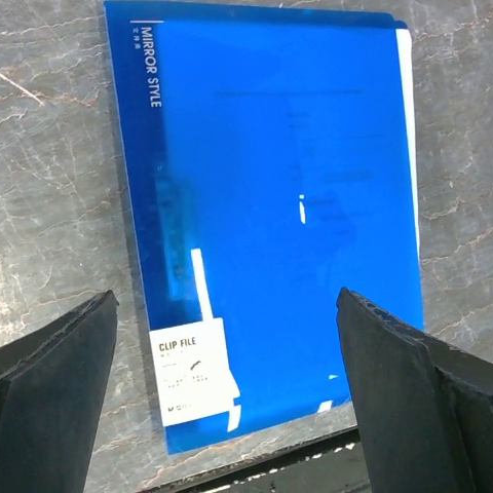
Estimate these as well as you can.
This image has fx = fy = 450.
Q1. After going 100 millimeters forward, am I still short of the blue cover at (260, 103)?
A. Yes
B. No
A1. A

Q2. how much left or right till im lined up with the blue cover
A. left: 23 millimeters
B. right: 23 millimeters
A2. B

